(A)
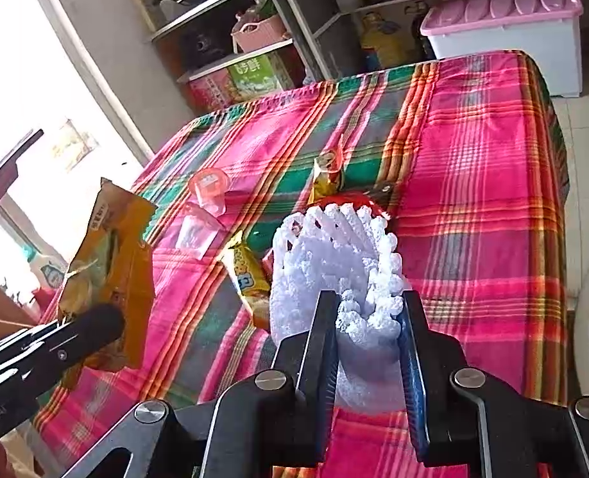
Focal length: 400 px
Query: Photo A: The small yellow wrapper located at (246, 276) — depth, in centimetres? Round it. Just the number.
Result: 29
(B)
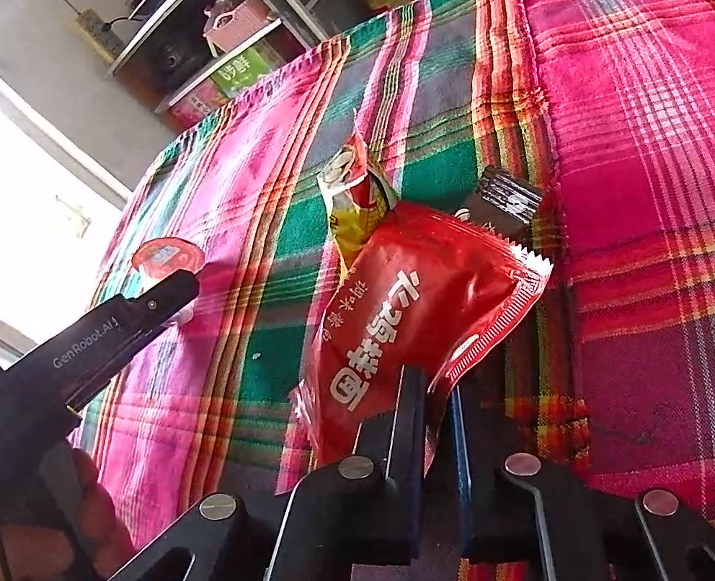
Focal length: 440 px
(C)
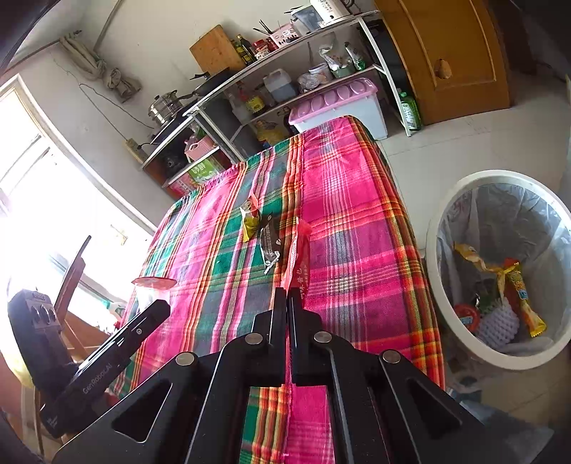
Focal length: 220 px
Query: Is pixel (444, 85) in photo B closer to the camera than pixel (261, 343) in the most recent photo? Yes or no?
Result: no
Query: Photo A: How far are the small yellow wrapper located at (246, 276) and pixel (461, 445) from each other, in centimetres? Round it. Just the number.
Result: 24
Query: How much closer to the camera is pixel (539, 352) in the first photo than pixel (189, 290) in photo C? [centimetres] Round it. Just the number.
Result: 15
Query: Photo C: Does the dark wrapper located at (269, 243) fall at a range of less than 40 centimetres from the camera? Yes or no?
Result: yes
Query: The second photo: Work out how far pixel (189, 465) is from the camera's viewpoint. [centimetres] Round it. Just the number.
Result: 19
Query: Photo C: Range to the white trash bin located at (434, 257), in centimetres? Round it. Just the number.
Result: 19
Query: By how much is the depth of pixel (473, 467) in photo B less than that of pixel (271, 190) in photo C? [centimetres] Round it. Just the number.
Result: 27
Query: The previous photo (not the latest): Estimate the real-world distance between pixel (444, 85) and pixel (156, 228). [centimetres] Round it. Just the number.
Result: 30
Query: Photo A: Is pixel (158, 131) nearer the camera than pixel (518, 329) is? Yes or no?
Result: no
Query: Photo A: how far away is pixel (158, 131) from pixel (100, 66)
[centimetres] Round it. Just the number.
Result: 41
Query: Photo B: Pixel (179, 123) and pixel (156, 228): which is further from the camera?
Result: pixel (179, 123)
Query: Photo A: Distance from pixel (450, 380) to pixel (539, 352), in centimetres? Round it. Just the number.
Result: 13
